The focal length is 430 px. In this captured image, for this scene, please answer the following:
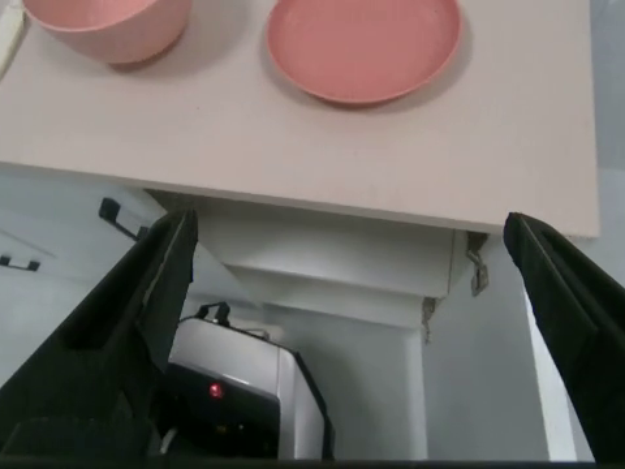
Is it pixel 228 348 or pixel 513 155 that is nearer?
pixel 513 155

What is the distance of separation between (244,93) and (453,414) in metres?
0.517

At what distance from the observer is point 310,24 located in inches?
16.17

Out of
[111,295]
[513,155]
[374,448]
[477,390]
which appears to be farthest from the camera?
[374,448]

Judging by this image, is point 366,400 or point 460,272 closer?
point 460,272

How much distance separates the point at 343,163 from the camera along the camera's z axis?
0.354m

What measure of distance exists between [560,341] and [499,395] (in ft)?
1.112

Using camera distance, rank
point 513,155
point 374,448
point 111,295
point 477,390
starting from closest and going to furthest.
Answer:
point 111,295, point 513,155, point 477,390, point 374,448

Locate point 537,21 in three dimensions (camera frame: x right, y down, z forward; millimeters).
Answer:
(216, -205, 401)

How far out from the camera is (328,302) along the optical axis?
966 millimetres

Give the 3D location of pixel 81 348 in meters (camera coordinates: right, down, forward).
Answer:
(-0.042, 0.021, 0.078)

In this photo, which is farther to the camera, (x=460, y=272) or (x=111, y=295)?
(x=460, y=272)

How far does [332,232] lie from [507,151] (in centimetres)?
40.7

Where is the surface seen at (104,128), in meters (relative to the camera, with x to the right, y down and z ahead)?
(-0.190, -0.097, 0.391)

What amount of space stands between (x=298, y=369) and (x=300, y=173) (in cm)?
75.3

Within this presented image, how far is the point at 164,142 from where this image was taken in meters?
0.378

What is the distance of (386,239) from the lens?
28.07 inches

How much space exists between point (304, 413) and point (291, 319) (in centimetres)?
22.0

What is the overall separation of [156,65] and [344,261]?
1.361ft

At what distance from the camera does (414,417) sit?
0.956 metres

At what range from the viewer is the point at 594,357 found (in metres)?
0.084

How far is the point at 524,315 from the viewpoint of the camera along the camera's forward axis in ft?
1.067

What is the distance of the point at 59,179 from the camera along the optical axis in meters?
0.392
